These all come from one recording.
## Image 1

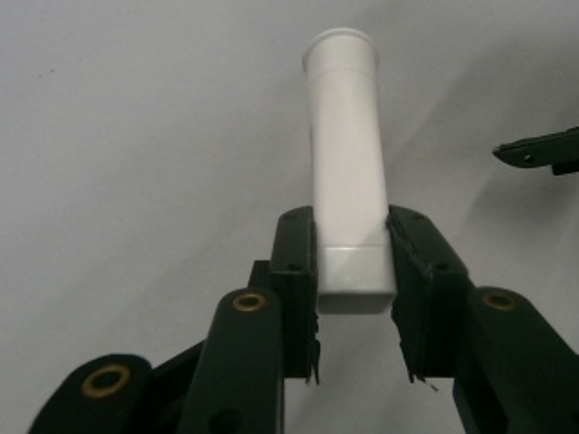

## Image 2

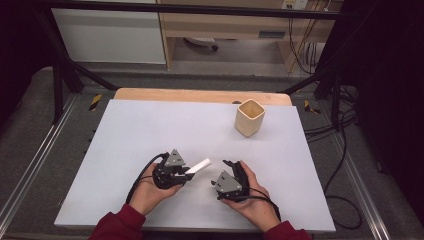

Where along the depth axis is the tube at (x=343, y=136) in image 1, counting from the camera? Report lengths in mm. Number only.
95

